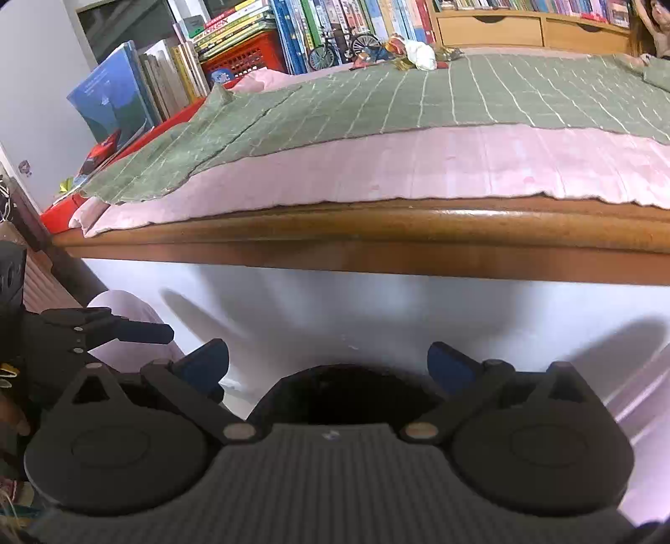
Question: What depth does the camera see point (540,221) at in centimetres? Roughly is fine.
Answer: 13 centimetres.

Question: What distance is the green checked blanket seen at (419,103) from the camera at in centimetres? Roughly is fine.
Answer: 25 centimetres.

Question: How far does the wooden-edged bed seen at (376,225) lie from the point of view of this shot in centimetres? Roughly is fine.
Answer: 17 centimetres.

